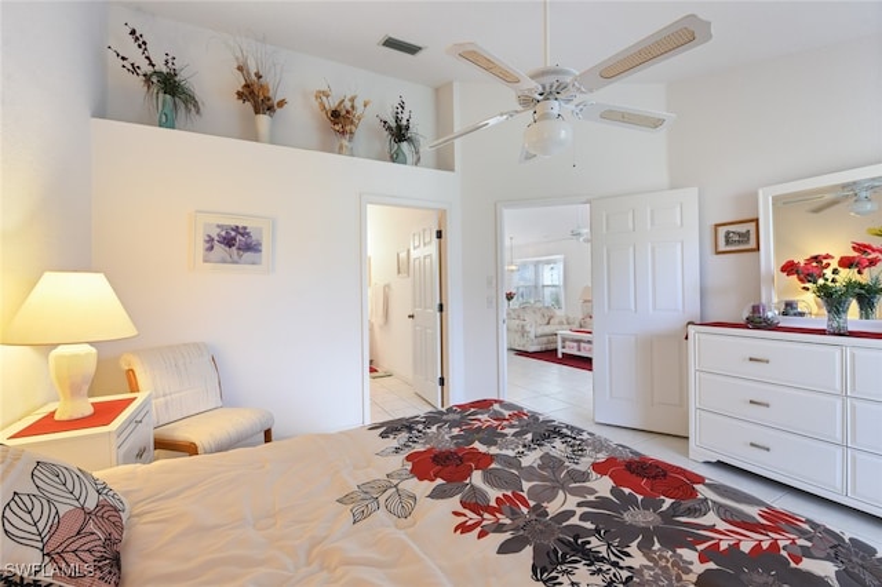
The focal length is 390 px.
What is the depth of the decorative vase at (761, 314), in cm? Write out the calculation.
Endpoints: (744, 318), (779, 318)
Real size ~ 23.3 cm
Size in the image = 779 - 744 = 35 px
Distance from the camera = focal length * real size / size in the image = 390 * 23.3 / 35 = 259.6 cm
